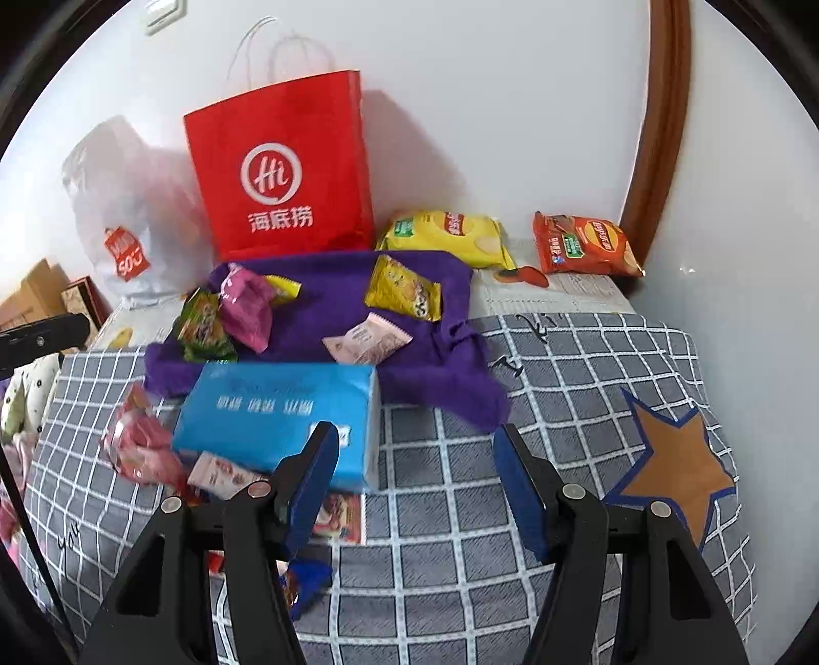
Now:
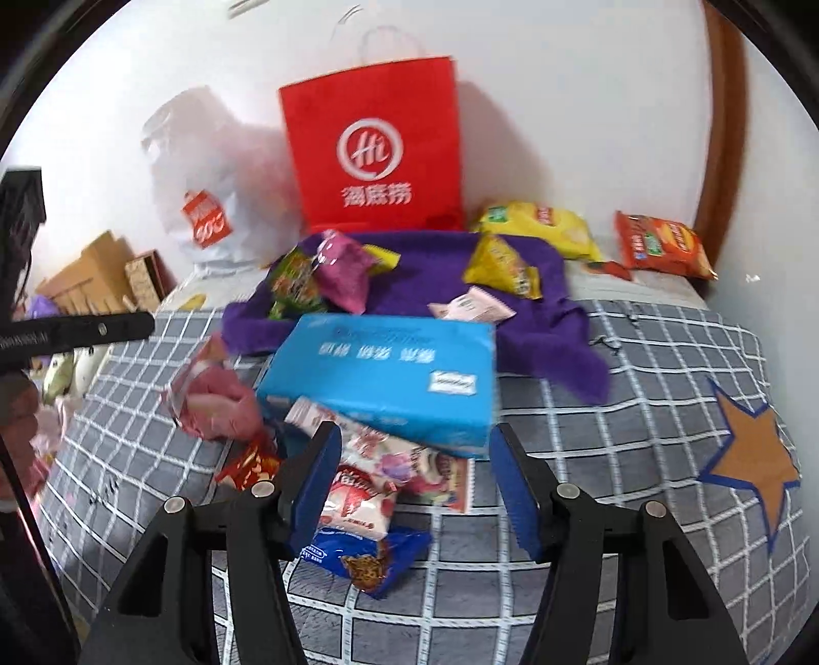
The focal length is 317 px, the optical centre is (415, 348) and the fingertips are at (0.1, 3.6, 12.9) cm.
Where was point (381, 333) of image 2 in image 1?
[268, 384]
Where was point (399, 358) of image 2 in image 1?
[282, 410]
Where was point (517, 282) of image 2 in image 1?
[415, 305]
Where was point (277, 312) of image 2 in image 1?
[190, 353]
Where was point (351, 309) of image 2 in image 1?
[254, 346]
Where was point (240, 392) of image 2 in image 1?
[162, 439]
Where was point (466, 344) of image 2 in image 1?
[344, 391]
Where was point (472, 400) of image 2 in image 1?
[345, 451]
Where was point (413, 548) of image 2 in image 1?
[317, 577]
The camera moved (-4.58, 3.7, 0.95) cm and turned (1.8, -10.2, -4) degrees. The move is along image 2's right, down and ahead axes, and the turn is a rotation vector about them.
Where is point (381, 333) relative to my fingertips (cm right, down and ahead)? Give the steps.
In image 1: (268, 384)
Lens distortion: too large to triangulate
Estimated depth: about 21.7 cm
Right of the camera = (x - centre x) * depth / focal length = (381 - 415) * 21.7 / 317 = -2.3 cm
Down from the camera = (y - centre y) * depth / focal length = (333 - 348) * 21.7 / 317 = -1.0 cm
From the fingertips = (right, down, depth) - fingertips = (-2.3, -1.0, 21.7) - (0.1, 3.6, 12.9) = (-2.4, -4.6, 8.8) cm
Between the fingers? no
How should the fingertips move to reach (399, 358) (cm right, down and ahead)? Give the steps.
In image 1: (282, 410)
Lens distortion: too large to triangulate
Estimated depth: about 19.9 cm
Right of the camera = (x - centre x) * depth / focal length = (399 - 415) * 19.9 / 317 = -1.0 cm
Down from the camera = (y - centre y) * depth / focal length = (358 - 348) * 19.9 / 317 = 0.6 cm
From the fingertips = (right, down, depth) - fingertips = (-1.0, 0.6, 19.9) - (0.1, 3.6, 12.9) = (-1.1, -3.0, 7.0) cm
Between the fingers? no
